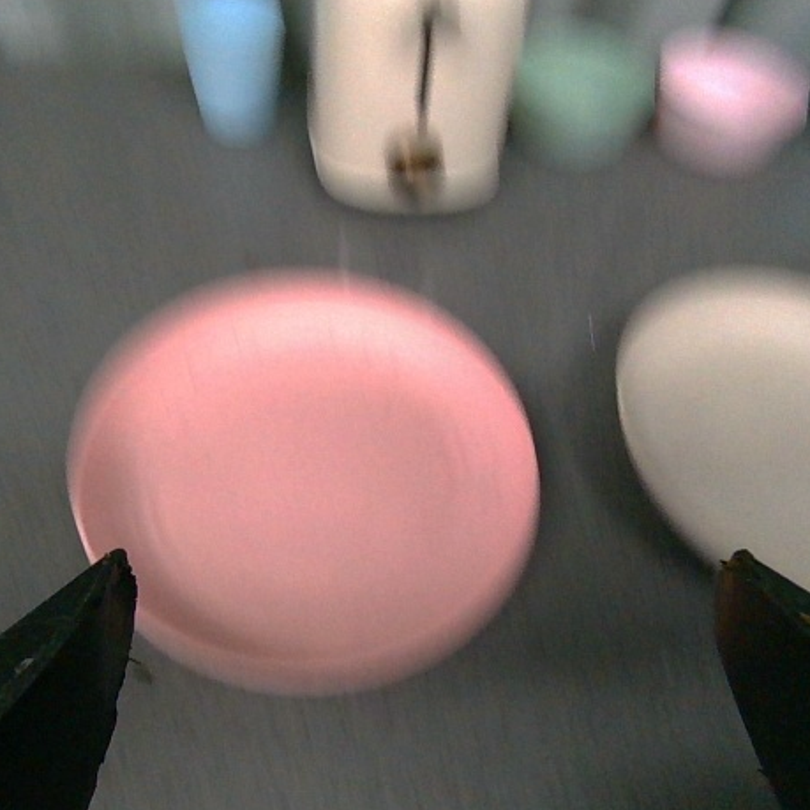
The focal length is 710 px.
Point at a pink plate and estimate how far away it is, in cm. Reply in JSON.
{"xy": [300, 449], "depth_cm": 38.9}
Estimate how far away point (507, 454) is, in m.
0.372
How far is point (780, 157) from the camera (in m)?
0.606
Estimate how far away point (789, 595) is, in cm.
8.8
